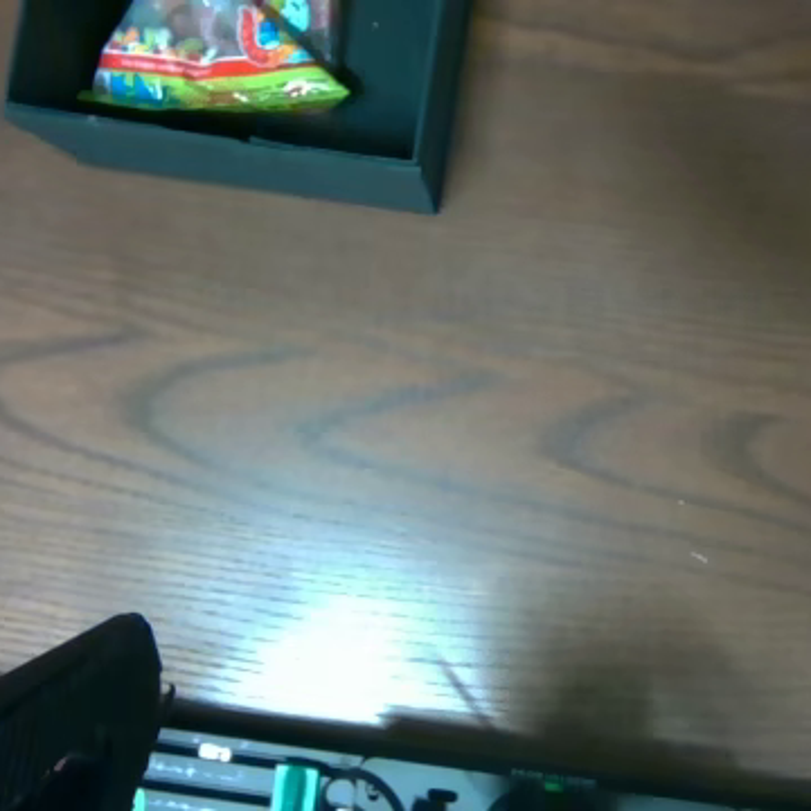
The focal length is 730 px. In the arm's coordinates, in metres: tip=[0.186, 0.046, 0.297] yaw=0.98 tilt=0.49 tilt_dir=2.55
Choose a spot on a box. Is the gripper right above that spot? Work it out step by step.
Box: at (246, 154)
Where the gripper would land: (503, 499)
Error right in the image ≈ -0.125 m
Error up in the image ≈ 0.168 m
Image right, in the arm's axes = (cos(yaw), sin(yaw)) = (cos(0.98), sin(0.98)) = (0.557, 0.830)
Image up, in the arm's axes = (-sin(yaw), cos(yaw)) = (-0.830, 0.557)
Move = error right × image right + error up × image up = -0.125 × (0.557, 0.830) + 0.168 × (-0.830, 0.557) = (-0.209, -0.010) m
Goal = tip + move = (0.186, 0.046) + (-0.209, -0.010) = (-0.023, 0.036) m
Distance to move = √((-0.209)² + (-0.010)²) = 0.209 m
Lined up (within 0.02 m)? 0.209 ≥ 0.02, so no
